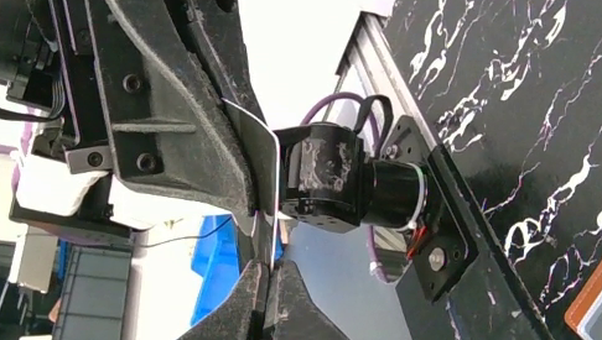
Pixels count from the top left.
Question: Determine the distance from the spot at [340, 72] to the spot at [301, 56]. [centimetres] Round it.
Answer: 7 centimetres

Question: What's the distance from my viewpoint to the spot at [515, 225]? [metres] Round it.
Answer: 0.38 metres

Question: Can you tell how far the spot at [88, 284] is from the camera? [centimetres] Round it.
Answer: 275 centimetres

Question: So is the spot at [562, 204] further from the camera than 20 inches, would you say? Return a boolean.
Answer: False

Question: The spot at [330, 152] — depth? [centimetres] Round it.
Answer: 44 centimetres

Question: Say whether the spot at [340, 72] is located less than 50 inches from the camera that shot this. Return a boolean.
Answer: True

